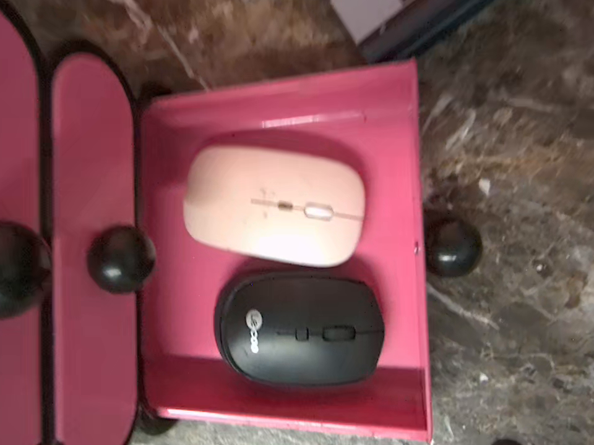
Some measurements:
What does the pale mouse at 276,205 measure lengthwise? Measure in centimeters.
=> 10.7
How long do you think the black mouse at 297,326 is? Measure in centimeters.
=> 9.4
Which is nearer to us in this shot, the small black round knob at 0,262 or the pale mouse at 276,205?
=> small black round knob
